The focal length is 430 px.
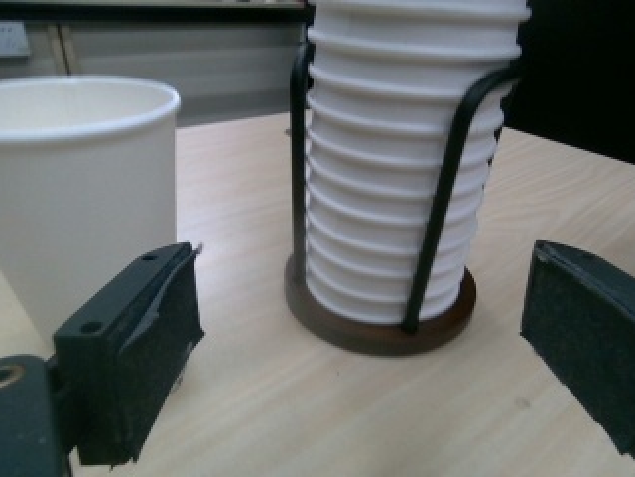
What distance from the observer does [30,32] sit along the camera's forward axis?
4.225ft

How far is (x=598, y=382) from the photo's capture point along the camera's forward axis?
0.247 ft

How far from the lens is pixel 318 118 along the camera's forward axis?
0.180 meters

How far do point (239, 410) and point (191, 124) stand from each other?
5.594 feet

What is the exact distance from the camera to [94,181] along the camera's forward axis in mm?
148

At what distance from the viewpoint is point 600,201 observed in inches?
14.72

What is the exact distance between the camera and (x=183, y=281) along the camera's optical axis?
9.1 centimetres

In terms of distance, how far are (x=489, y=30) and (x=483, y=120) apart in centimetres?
3.5

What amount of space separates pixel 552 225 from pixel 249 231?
0.759 feet

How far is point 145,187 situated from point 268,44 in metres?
1.843

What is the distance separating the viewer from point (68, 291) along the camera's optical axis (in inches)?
6.65

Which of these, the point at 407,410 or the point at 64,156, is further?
the point at 407,410

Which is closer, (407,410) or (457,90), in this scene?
(457,90)

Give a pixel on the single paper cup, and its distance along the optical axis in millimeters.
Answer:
[58, 187], 143 millimeters

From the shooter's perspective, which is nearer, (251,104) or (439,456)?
(439,456)

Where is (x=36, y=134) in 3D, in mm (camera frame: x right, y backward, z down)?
(-86, -132, -32)

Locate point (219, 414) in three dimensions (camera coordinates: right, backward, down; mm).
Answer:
(-40, -176, 72)

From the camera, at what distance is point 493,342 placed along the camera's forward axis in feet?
0.715
